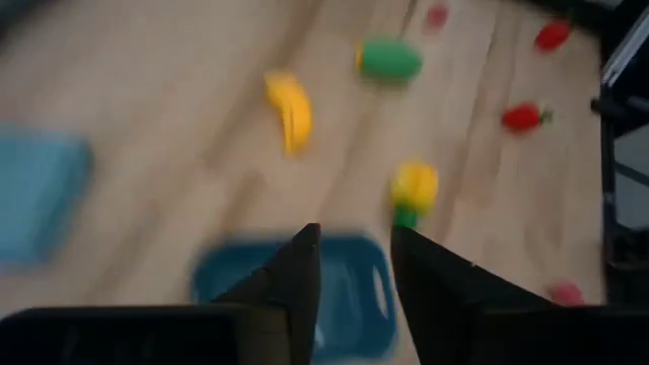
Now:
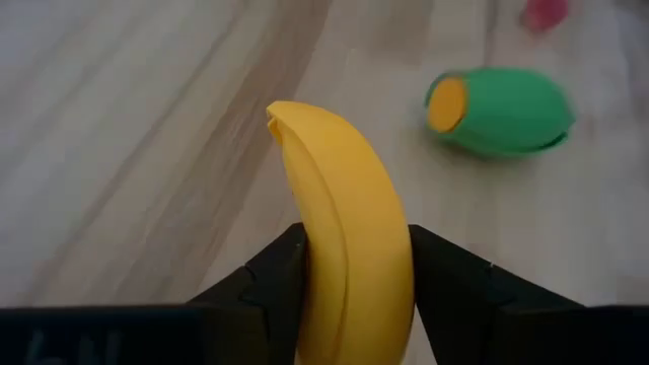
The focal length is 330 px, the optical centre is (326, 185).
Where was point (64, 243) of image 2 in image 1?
[219, 90]
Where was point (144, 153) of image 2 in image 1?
[242, 66]
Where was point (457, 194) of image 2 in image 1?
[366, 92]
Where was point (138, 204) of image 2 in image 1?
[241, 81]
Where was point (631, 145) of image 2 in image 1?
[472, 83]
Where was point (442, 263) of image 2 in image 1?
on the gripper
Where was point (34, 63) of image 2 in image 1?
[204, 33]
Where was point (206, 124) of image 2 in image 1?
[264, 58]
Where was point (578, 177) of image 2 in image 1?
[433, 93]
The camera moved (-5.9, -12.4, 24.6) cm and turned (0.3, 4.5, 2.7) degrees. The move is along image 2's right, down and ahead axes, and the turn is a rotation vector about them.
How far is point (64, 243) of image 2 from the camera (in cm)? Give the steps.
Match in image 1: (219, 90)
Lens distortion: small
With the camera's turn undone = (219, 90) rotated by (-0.3, -4.5, -2.7) degrees = (185, 95)
Disparity in y = 95 - 243 = -148 px
Pixels from centre = 95 - 185 = -90 px
Depth = (focal length * move down - pixels from centre * move ahead) / disparity = (330 * (-12.4) - (-90) * 24.6) / (-148) = (-4092 - (-2214)) / (-148) = -1878 / (-148) = 12.7 cm
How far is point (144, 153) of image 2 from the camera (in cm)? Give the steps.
Match in image 1: (242, 66)
Lens distortion: small
With the camera's turn undone = (242, 66) rotated by (-0.3, -4.5, -2.7) degrees = (208, 70)
Disparity in y = 70 - 153 = -83 px
Pixels from centre = 70 - 185 = -115 px
Depth = (focal length * move down - pixels from centre * move ahead) / disparity = (330 * (-12.4) - (-115) * 24.6) / (-83) = (-4092 - (-2829)) / (-83) = -1263 / (-83) = 15.2 cm
